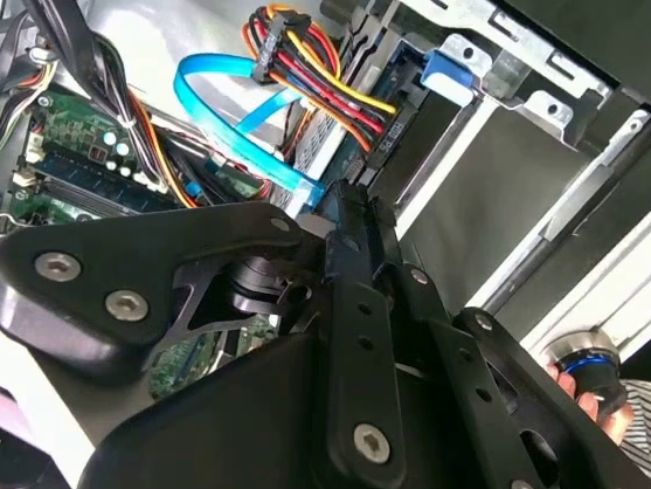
**Check if the spot at column 369, row 391 is closer to camera than the spot at column 216, row 110. Return JSON.**
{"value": true}

**How far back from the lens is the spot at column 153, row 317? I need it in cm. Return JSON.**
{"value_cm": 7.1}

**Does the spot at column 364, row 145 appear closer to the camera than the spot at column 214, row 446 in this picture? Return JSON.**
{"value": false}

**How far does the camera sit from the spot at column 413, row 188? I need it in cm. Return JSON.**
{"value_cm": 17.3}

**Distance of the spot at column 117, row 338 from the lens? I need it in cm. Return JSON.**
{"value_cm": 6.5}

**The spot at column 216, row 110 and the spot at column 369, row 391: distance? I need it in cm. Return JSON.**
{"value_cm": 27.1}

